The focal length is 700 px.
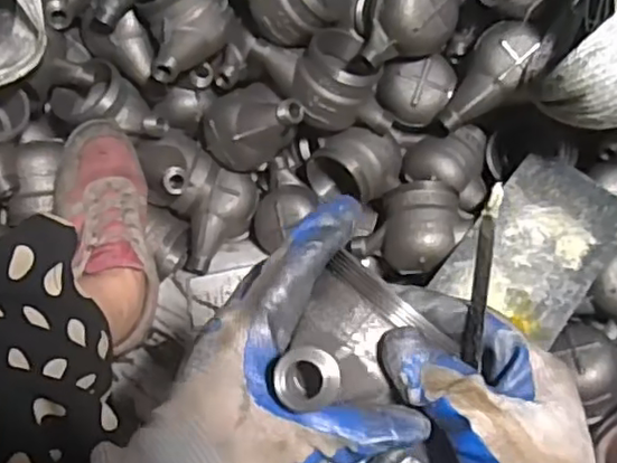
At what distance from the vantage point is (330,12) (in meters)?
0.721

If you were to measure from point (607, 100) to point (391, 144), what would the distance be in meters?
0.231

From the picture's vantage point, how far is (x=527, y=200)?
2.305 ft

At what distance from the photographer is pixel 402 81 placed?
0.727 metres

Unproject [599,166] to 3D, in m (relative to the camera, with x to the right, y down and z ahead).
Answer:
(0.295, -0.066, 0.729)

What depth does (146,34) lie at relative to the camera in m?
0.718

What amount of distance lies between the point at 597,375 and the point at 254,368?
49.6cm

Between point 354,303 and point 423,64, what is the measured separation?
474 millimetres

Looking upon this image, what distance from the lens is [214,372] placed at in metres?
0.288

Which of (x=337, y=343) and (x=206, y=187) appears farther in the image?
(x=206, y=187)

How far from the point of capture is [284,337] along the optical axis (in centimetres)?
30.6

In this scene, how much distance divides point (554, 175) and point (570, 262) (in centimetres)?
9.4

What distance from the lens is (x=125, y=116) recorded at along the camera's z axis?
0.700 metres

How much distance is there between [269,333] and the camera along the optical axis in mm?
298

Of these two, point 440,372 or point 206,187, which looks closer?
point 440,372

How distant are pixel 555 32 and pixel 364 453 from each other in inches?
19.97

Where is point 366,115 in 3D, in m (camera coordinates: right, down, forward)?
(0.057, -0.115, 0.702)

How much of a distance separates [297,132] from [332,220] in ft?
1.450

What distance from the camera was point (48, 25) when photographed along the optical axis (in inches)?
25.78

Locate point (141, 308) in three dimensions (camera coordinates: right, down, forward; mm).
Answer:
(-156, 71, 640)
